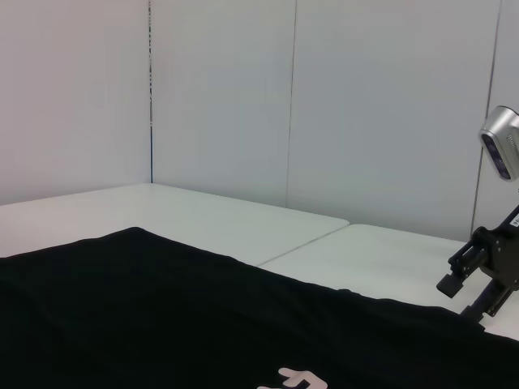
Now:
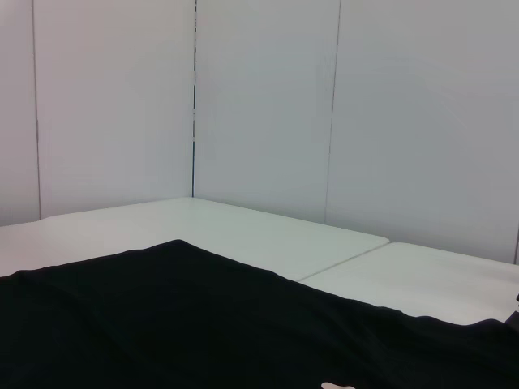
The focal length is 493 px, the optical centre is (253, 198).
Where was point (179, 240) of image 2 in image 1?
[137, 227]
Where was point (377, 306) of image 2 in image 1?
[336, 290]
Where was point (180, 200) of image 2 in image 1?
[138, 186]
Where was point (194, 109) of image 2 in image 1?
[150, 94]
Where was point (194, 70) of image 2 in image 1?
[149, 51]
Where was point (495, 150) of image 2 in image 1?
[451, 131]
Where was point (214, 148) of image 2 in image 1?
[173, 132]
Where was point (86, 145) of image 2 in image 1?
[36, 130]
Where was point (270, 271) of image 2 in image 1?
[229, 256]
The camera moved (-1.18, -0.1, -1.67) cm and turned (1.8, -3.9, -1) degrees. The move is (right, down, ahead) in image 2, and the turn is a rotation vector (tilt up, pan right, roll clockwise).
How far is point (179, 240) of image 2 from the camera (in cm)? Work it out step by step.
In image 1: (137, 227)
Lens distortion: small
Without the rotation = (137, 227) rotated by (-1.8, 3.9, 1) degrees = (171, 240)
Parallax in x = 171 − 179 = -8 px, too small to triangulate
Depth ≈ 87.5 cm
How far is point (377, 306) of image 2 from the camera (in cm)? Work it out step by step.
In image 1: (336, 290)
Lens distortion: small
Without the rotation = (336, 290) rotated by (-1.8, 3.9, 1) degrees = (370, 309)
Parallax in x = 370 − 377 = -7 px, too small to triangulate
Depth ≈ 61.3 cm
